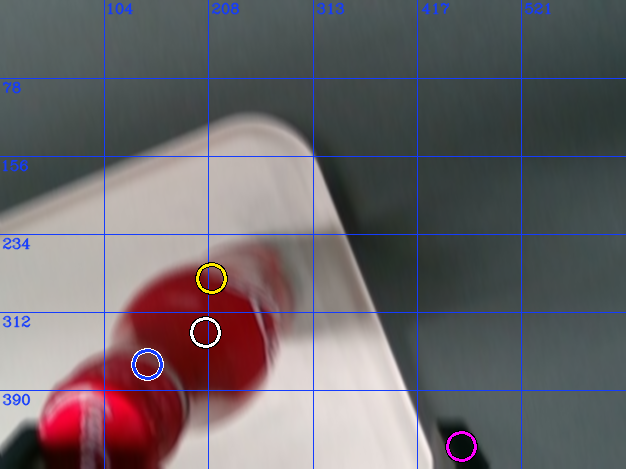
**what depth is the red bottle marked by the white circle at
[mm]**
173 millimeters

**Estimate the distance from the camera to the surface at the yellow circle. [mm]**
194 millimeters

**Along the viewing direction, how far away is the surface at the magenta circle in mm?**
128 millimeters

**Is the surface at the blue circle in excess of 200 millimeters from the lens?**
no

